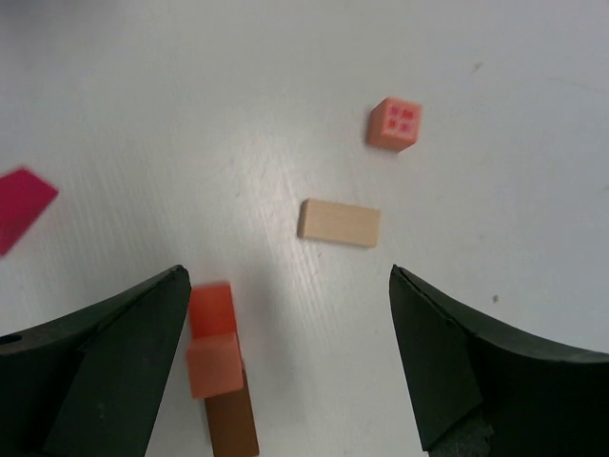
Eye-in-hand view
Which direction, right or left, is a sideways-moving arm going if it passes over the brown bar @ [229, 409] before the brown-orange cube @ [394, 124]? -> right
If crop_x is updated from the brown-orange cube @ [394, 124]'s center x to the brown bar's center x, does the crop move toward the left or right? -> left
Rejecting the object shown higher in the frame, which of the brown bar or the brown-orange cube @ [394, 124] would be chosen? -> the brown bar
